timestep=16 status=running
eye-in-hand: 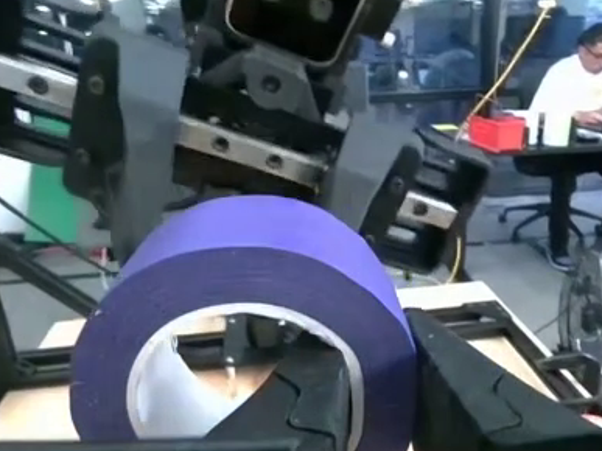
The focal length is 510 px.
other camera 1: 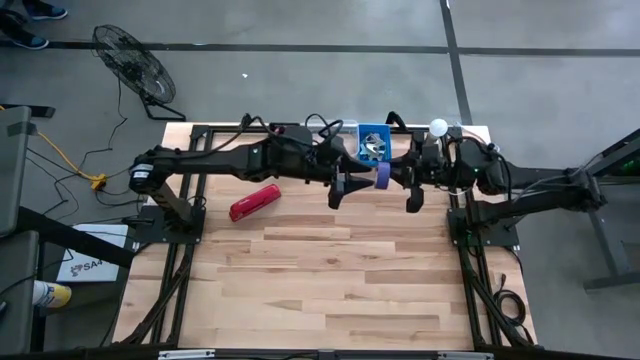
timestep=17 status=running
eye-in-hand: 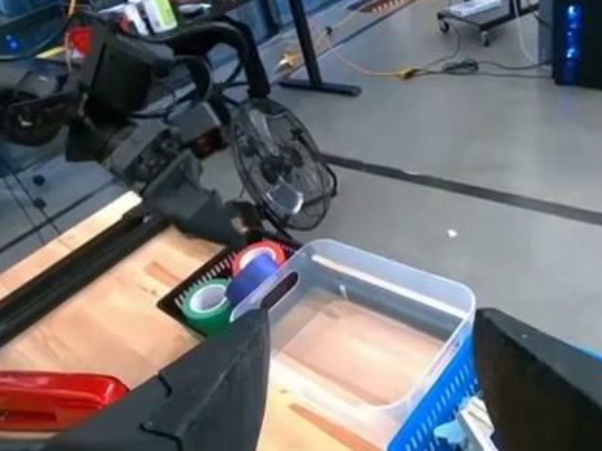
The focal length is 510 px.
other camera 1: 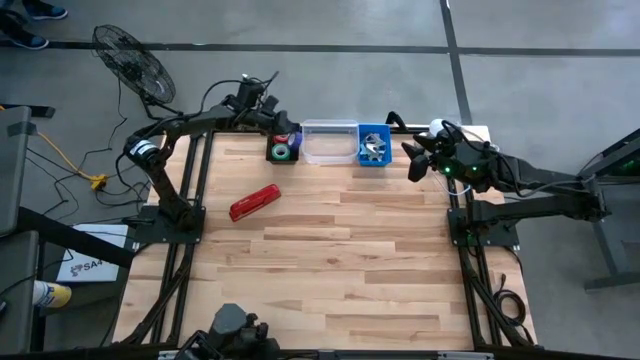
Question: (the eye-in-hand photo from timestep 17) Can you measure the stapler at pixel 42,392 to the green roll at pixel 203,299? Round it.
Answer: 0.18 m.

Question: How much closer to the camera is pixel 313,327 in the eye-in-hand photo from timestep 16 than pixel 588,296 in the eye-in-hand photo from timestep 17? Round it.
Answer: 1.44 m.

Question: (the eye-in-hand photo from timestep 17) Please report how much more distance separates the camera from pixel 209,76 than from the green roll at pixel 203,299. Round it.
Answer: 2.51 m.

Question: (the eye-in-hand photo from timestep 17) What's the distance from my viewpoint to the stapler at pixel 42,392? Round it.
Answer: 0.51 m.

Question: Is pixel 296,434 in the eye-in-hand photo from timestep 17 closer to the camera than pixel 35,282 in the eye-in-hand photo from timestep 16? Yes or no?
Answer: Yes.

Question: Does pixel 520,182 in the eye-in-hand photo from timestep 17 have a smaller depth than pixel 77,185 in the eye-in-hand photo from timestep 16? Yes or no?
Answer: No.

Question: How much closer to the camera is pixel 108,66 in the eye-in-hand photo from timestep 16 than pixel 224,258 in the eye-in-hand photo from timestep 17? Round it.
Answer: 0.45 m.

